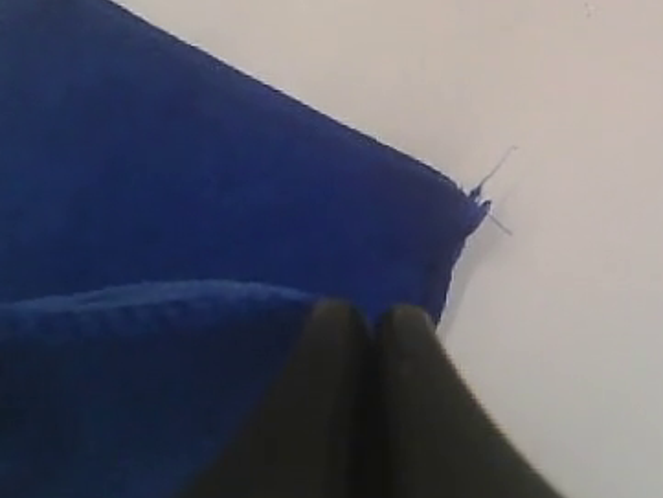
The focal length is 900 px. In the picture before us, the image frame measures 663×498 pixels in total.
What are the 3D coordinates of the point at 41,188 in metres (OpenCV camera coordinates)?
(-0.135, -0.029, 0.430)

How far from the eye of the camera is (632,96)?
462 mm

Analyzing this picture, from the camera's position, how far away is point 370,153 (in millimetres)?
445

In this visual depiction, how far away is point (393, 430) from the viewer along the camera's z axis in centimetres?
9.2

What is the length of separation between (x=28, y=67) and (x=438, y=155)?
0.210 metres

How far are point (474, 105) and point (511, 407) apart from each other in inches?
5.93

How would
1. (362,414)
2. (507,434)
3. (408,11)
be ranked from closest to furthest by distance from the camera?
(362,414) → (507,434) → (408,11)

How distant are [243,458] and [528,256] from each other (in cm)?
36.6

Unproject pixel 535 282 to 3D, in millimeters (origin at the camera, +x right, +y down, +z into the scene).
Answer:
(96, 15, 430)

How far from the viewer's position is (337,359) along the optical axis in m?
0.101

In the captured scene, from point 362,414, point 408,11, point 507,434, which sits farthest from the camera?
point 408,11

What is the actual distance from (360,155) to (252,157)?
53 millimetres

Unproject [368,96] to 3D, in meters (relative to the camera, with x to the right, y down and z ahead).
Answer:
(0.019, -0.078, 0.459)

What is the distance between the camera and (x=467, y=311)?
0.425 meters

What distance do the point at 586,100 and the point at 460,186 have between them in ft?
0.279

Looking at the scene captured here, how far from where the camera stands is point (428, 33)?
47.2cm

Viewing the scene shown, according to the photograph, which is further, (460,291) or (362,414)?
(460,291)

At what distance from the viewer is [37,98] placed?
0.447 metres

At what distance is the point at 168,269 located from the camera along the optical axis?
0.416 m

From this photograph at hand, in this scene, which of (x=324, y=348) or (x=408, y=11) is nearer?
(x=324, y=348)

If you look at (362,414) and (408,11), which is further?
(408,11)

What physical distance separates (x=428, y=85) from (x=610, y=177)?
10.3 centimetres

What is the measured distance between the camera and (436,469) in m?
0.081
